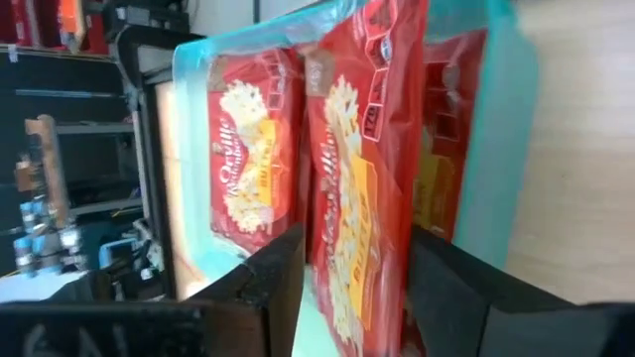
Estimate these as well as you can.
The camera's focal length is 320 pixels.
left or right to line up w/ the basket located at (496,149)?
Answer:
Right.
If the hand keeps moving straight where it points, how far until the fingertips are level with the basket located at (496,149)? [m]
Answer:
0.045 meters.
